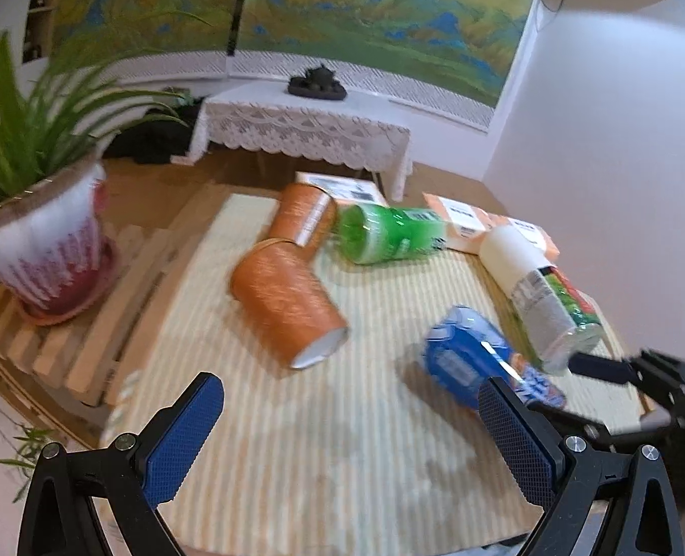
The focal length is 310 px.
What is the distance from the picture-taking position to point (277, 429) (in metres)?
0.199

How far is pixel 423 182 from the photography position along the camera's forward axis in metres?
1.475

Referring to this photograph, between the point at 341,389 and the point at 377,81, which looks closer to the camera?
the point at 341,389

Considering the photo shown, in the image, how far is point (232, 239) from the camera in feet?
1.126

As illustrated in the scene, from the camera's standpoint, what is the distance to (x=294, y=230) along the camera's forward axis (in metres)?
0.287

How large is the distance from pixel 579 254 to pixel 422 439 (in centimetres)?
115.6

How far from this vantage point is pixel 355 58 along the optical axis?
1320 millimetres

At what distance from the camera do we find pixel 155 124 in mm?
1060

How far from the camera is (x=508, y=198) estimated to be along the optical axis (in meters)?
1.482

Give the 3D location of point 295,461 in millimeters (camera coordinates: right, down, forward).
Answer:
(-33, 125, 183)

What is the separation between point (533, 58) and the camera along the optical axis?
116.0cm

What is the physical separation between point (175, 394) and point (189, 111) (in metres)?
1.342

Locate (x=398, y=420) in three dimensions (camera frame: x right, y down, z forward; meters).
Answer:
(0.043, 0.111, 0.223)

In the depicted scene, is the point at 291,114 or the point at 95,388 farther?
the point at 291,114

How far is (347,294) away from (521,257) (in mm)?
219

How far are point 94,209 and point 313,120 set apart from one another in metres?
0.853

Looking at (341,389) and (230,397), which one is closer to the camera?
(230,397)

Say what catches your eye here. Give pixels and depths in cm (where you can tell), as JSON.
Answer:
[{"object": "orange cup", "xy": [284, 313], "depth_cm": 21.4}, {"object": "slatted wooden board", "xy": [21, 338]}, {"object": "lace cloth", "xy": [304, 126]}, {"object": "green cup", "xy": [390, 232], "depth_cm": 32.4}, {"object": "potted plant", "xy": [42, 242]}, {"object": "striped mat", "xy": [329, 444], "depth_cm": 19.8}]
